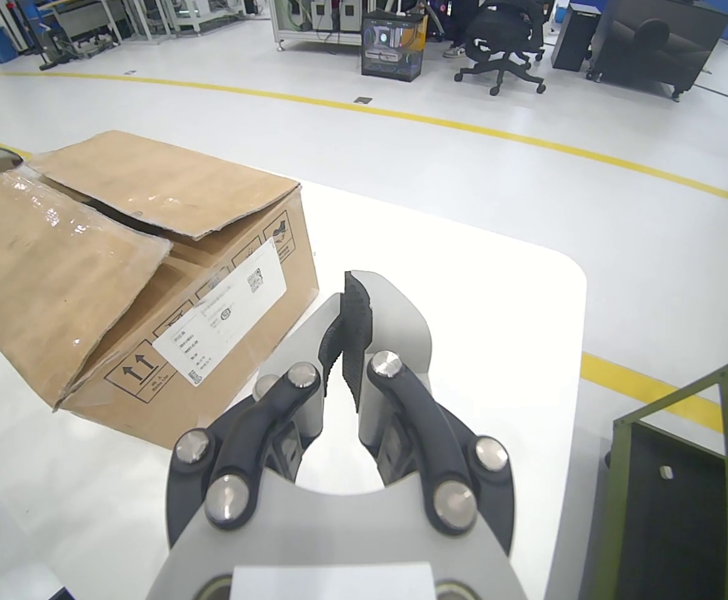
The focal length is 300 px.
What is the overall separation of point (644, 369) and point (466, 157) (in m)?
1.33

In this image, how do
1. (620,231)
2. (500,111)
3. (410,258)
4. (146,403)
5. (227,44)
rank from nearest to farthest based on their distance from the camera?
1. (146,403)
2. (410,258)
3. (620,231)
4. (500,111)
5. (227,44)

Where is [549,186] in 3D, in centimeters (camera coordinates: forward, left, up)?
(157.0, -95.5, 58.6)

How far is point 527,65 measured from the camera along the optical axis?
2477mm

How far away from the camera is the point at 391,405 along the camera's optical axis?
80 mm

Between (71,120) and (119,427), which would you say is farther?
(71,120)

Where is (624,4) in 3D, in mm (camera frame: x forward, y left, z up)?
(1980, -1909, 2147)

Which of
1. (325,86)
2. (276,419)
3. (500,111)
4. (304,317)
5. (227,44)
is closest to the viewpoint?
(276,419)

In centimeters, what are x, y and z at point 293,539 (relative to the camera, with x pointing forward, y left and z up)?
(5.2, 1.3, -4.3)

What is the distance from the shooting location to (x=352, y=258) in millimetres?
438

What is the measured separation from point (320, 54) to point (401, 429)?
12.405ft

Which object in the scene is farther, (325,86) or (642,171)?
(325,86)

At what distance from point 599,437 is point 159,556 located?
106.4cm

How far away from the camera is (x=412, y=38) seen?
7.377 feet

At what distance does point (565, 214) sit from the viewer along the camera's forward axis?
143.9 cm

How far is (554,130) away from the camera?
1.93 metres

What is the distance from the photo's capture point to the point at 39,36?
10.989 feet

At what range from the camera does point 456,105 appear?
7.039 feet

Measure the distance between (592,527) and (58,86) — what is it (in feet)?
17.82

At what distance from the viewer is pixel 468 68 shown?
236.8cm

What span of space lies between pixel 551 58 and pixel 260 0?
14.418ft

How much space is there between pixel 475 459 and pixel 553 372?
1.060ft
